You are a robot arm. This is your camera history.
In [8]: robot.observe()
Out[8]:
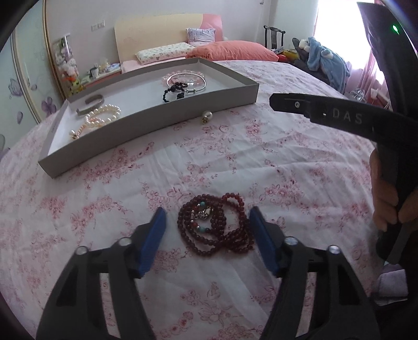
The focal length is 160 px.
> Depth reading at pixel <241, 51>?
99.7 cm
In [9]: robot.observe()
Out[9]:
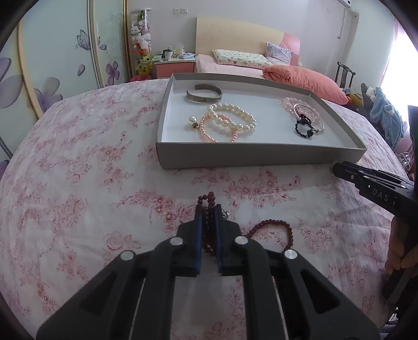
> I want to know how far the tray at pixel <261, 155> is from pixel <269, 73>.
148.8 cm
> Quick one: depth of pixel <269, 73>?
122.8 cm
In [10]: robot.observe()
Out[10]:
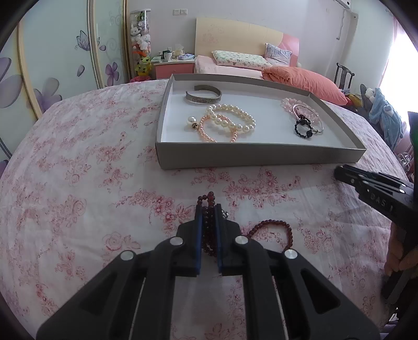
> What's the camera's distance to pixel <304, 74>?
95.1 cm
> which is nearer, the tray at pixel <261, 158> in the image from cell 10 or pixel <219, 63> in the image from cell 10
the tray at pixel <261, 158> in the image from cell 10
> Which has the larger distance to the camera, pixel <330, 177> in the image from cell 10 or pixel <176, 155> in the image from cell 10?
pixel <330, 177> in the image from cell 10
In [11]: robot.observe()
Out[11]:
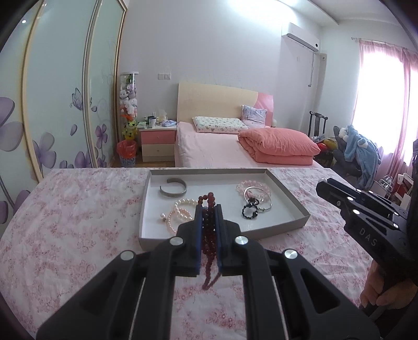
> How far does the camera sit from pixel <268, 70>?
207.9 cm
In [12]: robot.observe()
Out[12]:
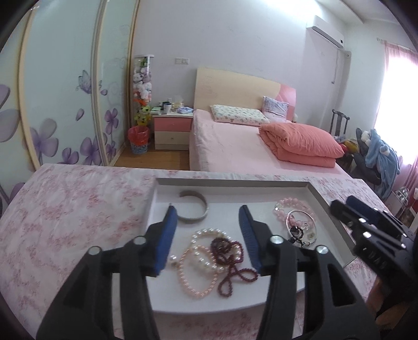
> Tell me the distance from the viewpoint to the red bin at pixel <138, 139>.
169.1 cm
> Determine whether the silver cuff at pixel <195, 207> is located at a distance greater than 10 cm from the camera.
yes
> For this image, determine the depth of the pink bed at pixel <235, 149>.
118.9 cm
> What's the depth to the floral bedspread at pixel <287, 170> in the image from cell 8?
15.5 cm
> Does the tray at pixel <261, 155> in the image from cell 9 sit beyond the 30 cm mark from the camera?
no
